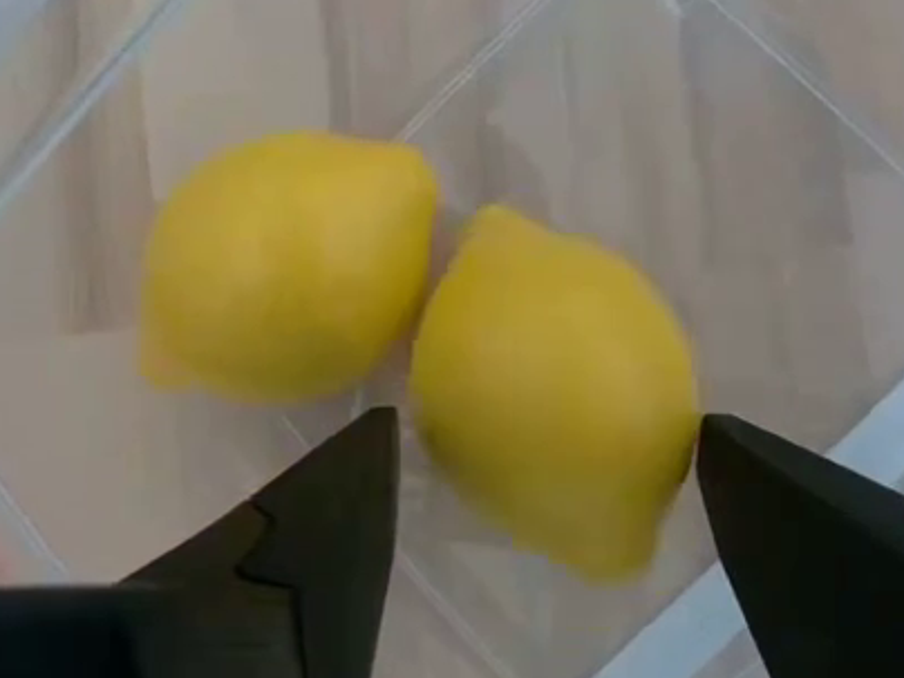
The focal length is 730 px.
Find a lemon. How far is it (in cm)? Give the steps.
Position in the image: (289, 236)
Edge pixels: (146, 244), (422, 287)
Size in pixels = sqrt((422 - 146)^2 + (287 - 244)^2) = 279 px
Actual size: about 4.5 cm
Depth = focal length * actual size / size in pixels = 730 * 4.5 / 279 = 11.8 cm
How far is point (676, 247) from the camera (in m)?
0.136
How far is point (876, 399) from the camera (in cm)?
13.0
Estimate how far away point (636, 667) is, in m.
0.135
